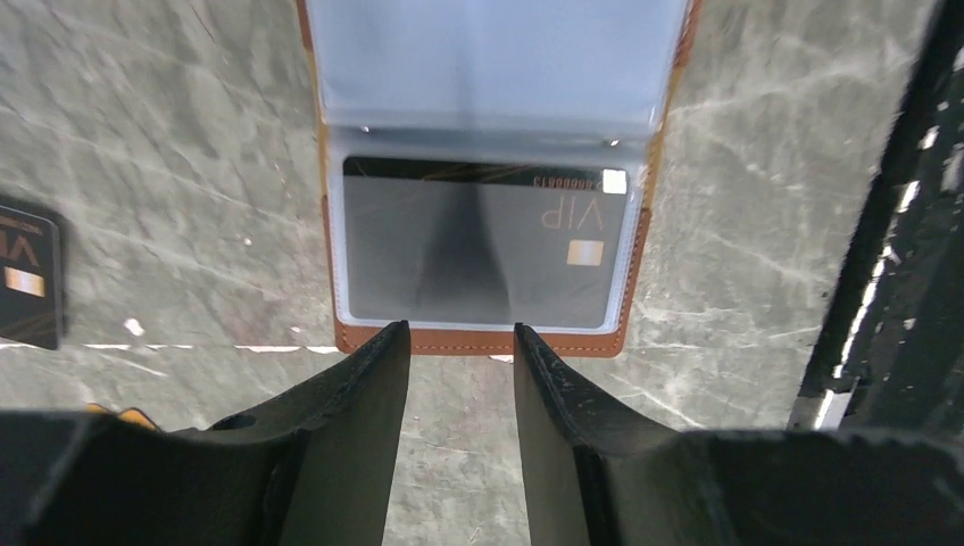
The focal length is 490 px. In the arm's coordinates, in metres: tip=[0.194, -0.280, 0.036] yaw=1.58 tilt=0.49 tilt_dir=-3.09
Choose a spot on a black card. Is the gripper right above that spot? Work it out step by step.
Black card: pixel (31, 312)
Going straight down, the gripper lands at: (464, 308)
Offset right in the image: about -0.156 m
Offset up in the image: about -0.007 m
Image right, in the arm's axes = (cos(yaw), sin(yaw)) = (cos(1.58), sin(1.58)) = (-0.009, 1.000)
Image up, in the arm's axes = (-sin(yaw), cos(yaw)) = (-1.000, -0.009)
Move = offset right * image right + offset up * image up = -0.156 * (-0.009, 1.000) + (-0.007) * (-1.000, -0.009) = (0.008, -0.156) m
Target = tip + move = (0.194, -0.280) + (0.008, -0.156) = (0.202, -0.436) m
Length of the move = sqrt(0.008^2 + (-0.156)^2) = 0.156 m
Lined up (within 0.02 m)? 0.156 >= 0.02, so no
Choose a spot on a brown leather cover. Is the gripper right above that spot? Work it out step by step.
Brown leather cover: pixel (433, 341)
Going straight down, the gripper lands at: (464, 308)
Offset right in the image: about -0.011 m
Offset up in the image: about -0.014 m
Image right, in the arm's axes = (cos(yaw), sin(yaw)) = (cos(1.58), sin(1.58)) = (-0.009, 1.000)
Image up, in the arm's axes = (-sin(yaw), cos(yaw)) = (-1.000, -0.009)
Move = offset right * image right + offset up * image up = -0.011 * (-0.009, 1.000) + (-0.014) * (-1.000, -0.009) = (0.014, -0.011) m
Target = tip + move = (0.194, -0.280) + (0.014, -0.011) = (0.208, -0.291) m
Length of the move = sqrt(0.014^2 + (-0.011)^2) = 0.018 m
Lined up (within 0.02 m)? 0.018 < 0.02, so yes
